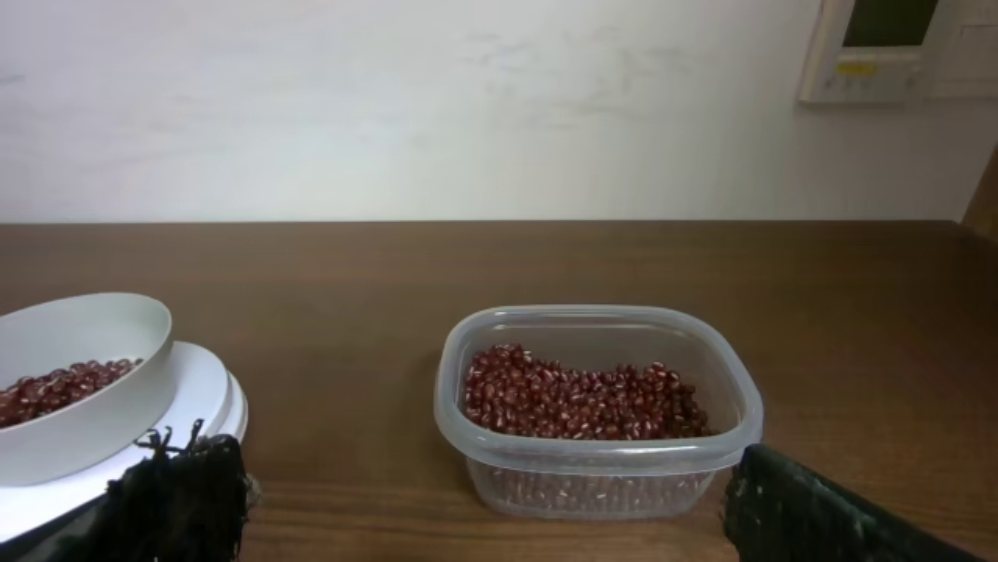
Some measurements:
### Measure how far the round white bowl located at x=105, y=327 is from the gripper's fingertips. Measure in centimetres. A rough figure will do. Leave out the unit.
33

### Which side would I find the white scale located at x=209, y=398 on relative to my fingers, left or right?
left

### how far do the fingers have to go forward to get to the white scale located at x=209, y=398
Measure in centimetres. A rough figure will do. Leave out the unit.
17

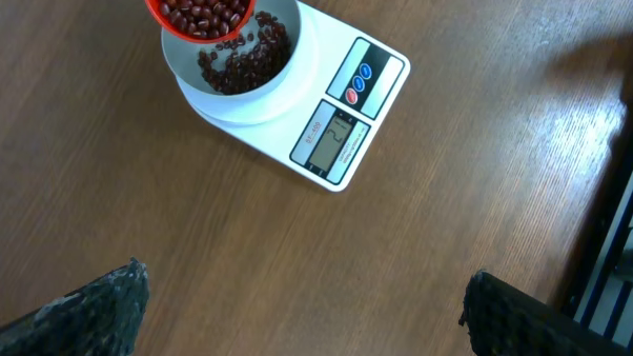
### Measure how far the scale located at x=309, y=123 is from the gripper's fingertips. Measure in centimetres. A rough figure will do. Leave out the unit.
25

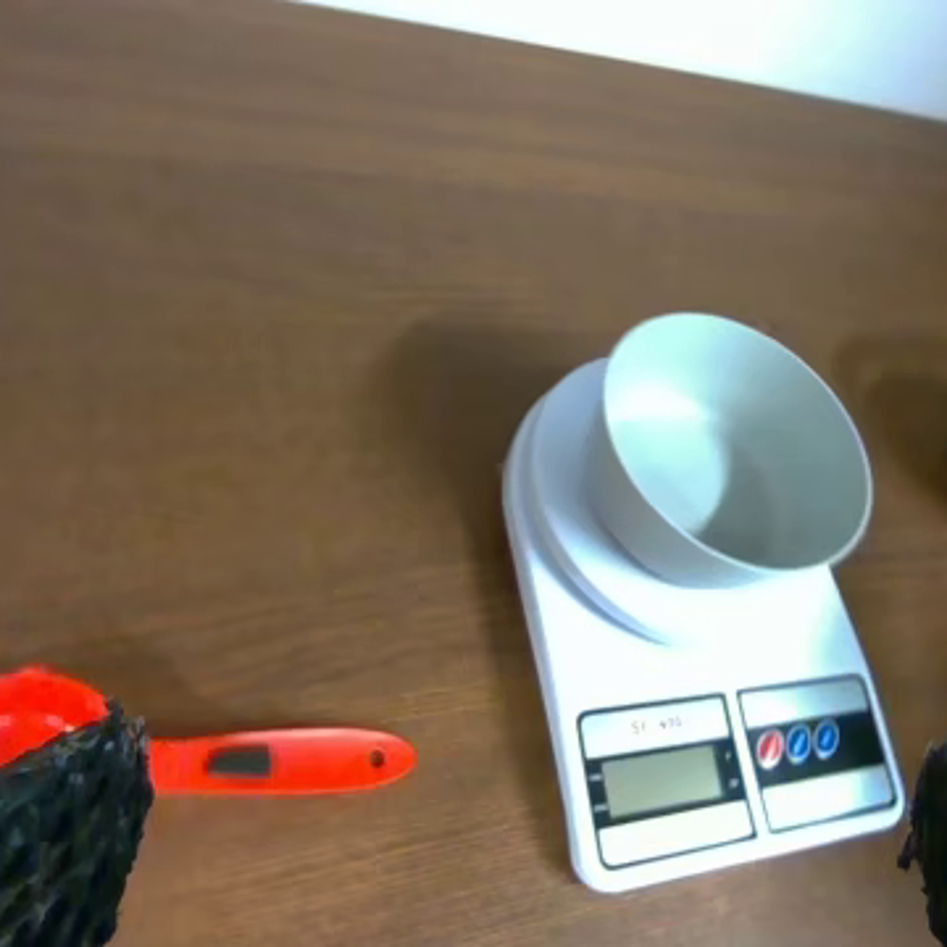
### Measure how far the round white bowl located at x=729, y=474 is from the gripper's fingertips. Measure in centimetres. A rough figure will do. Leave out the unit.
30

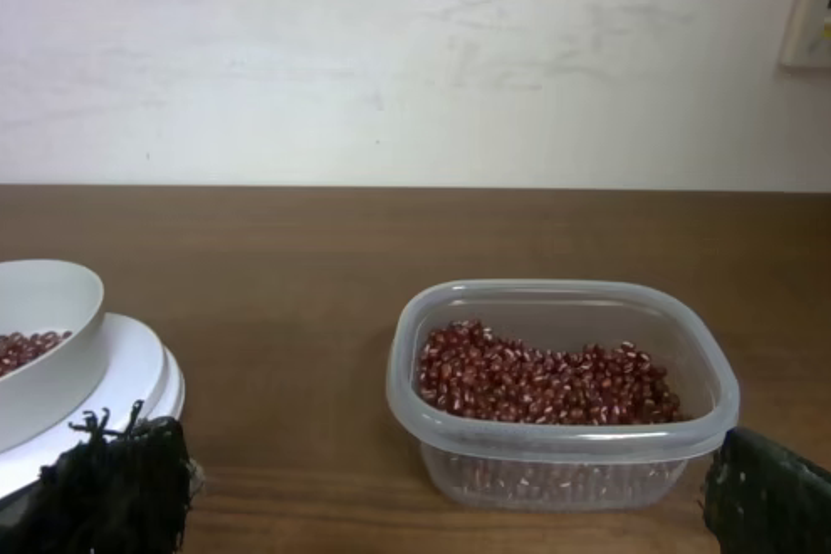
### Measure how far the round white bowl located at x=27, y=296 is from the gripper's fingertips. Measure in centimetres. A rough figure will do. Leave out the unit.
33

